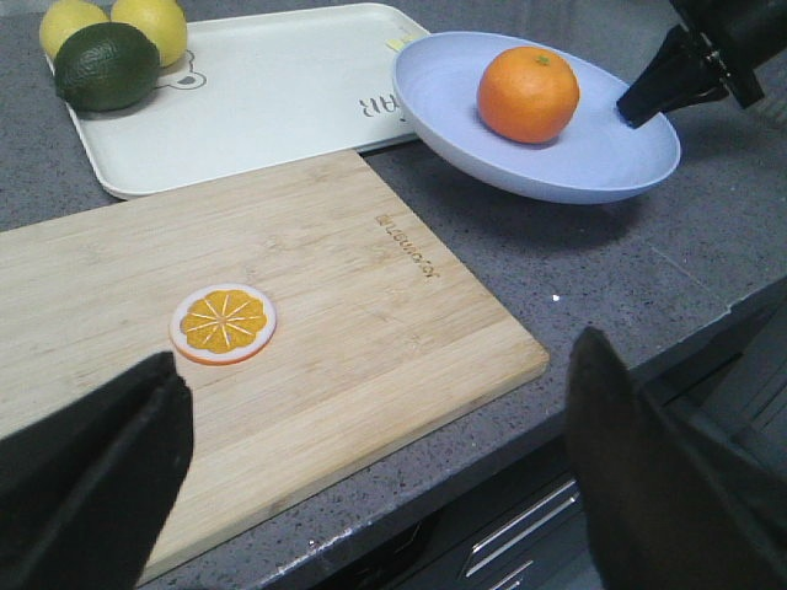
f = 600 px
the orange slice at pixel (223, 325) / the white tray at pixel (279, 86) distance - 12 inches
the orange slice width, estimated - 2 inches
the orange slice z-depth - 13 inches
